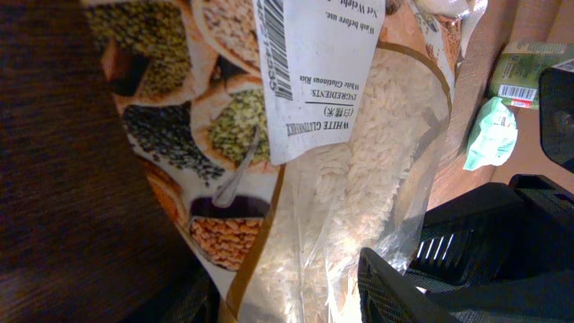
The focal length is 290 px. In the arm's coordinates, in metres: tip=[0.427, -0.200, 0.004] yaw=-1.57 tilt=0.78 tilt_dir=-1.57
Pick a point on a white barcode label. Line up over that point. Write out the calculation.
White barcode label: pixel (515, 92)
Where the gripper would land: (285, 265)
Error right in the picture ≈ 0.333 m
Error up in the picture ≈ 0.007 m
Picture right, in the arm's axes = (cos(yaw), sin(yaw)) = (cos(-1.57), sin(-1.57)) = (0.001, -1.000)
Picture up, in the arm's axes = (-sin(yaw), cos(yaw)) = (1.000, 0.001)
Move = error right * picture right + error up * picture up = 0.333 * (0.001, -1.000) + 0.007 * (1.000, 0.001) = (0.007, -0.333) m
Target = tip + move = (0.427, -0.200) + (0.007, -0.333) = (0.434, -0.533) m
Length of the move = sqrt(0.007^2 + (-0.333)^2) = 0.333 m
Lined up already (within 0.02 m)? 0.333 >= 0.02, so no
